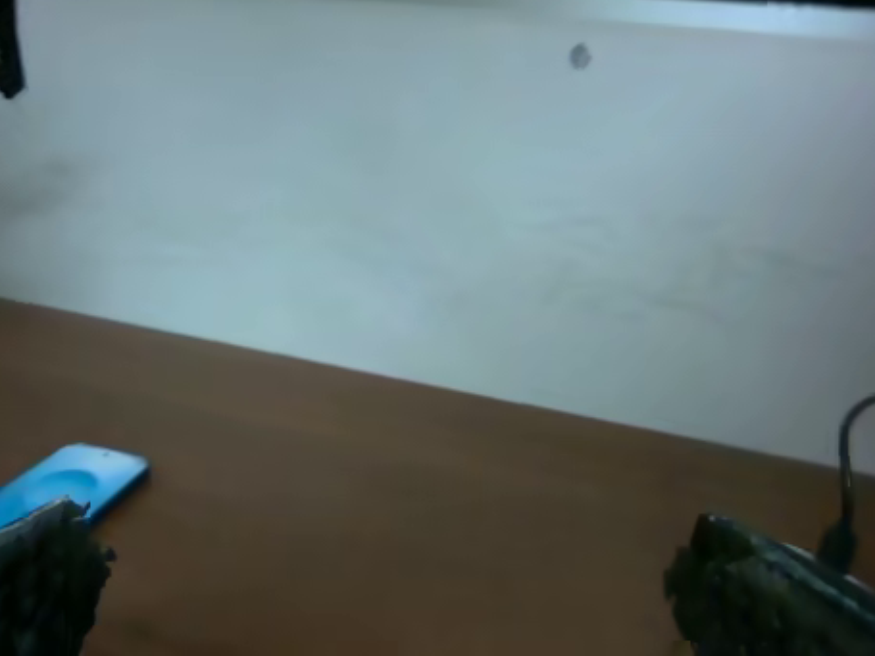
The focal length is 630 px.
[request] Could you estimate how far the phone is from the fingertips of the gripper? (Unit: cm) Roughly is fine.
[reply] 41 centimetres.
